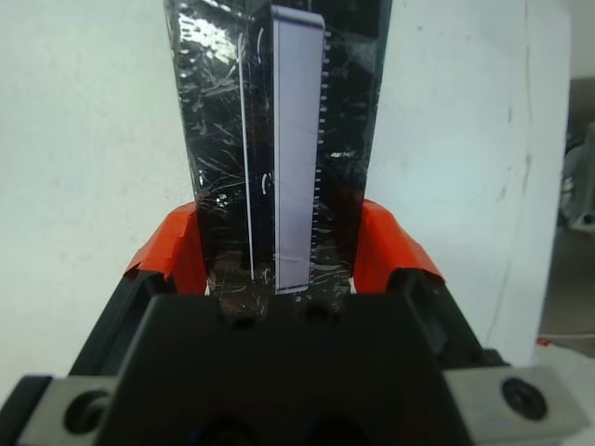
**quick q: the lid at (280, 139) under 2.6 inches from the cam? Answer in JSON.**
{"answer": false}

**Checking: how far is the spot at (518, 131) from my camera right now? Report lengths in inches. Answer in JSON.**
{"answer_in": 8.3}

**Is it the spot at (565, 84) or the spot at (206, 53) that's closer to the camera? Answer in JSON.**
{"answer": "spot at (206, 53)"}

